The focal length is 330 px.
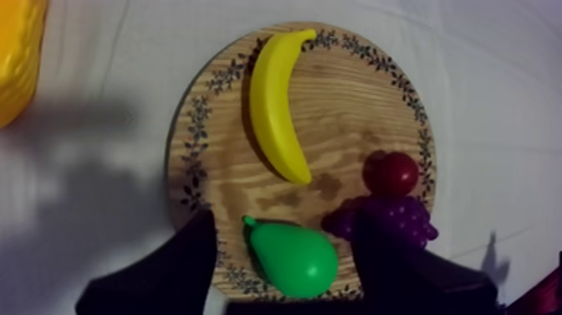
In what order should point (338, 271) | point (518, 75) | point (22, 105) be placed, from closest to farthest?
point (22, 105)
point (338, 271)
point (518, 75)

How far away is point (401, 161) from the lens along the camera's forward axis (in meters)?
0.335

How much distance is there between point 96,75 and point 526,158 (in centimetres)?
74.2

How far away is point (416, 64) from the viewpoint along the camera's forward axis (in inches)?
16.21

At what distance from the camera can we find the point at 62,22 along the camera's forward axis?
0.249 m

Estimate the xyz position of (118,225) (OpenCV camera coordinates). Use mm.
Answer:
(-150, 61, 268)

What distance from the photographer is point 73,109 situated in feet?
0.837

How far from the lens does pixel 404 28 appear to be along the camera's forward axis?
406 mm

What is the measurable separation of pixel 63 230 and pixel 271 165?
21.7 centimetres

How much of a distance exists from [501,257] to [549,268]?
0.349 metres

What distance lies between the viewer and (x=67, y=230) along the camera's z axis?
0.815 ft

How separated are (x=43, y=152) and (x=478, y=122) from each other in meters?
0.595

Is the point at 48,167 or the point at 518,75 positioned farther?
the point at 518,75

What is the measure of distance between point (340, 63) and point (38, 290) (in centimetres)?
40.3

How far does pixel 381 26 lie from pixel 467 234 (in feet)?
1.118

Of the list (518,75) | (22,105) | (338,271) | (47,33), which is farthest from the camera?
(518,75)

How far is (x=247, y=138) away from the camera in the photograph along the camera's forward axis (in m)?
0.314

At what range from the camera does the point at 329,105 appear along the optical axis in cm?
35.0

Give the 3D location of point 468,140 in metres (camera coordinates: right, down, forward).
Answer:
(0.296, -0.031, 0.447)

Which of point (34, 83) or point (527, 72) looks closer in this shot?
point (34, 83)

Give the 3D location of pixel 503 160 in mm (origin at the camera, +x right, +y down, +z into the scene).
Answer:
(407, 1, 490)

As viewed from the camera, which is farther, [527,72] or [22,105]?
[527,72]

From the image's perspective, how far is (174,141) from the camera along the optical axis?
0.911 ft
